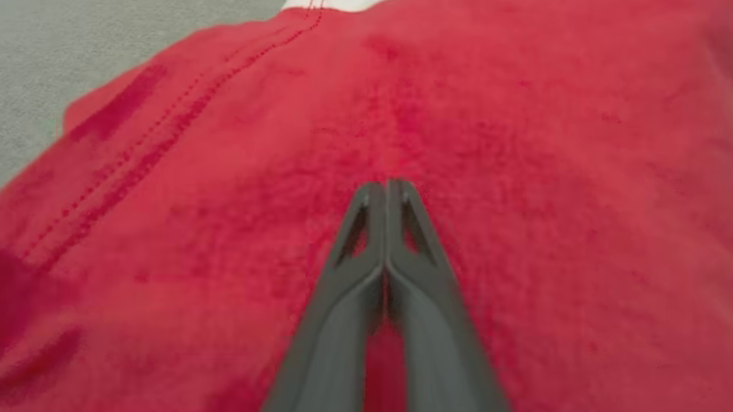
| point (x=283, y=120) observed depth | 12.5 centimetres. |
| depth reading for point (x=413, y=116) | 12.1 centimetres. |
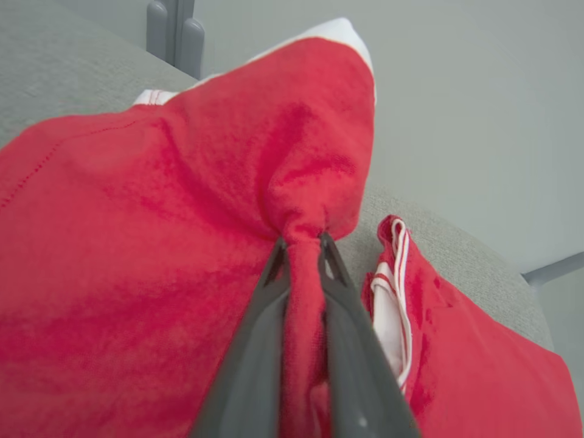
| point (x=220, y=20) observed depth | 49.7 centimetres. |
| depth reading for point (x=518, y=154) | 52.3 centimetres. |
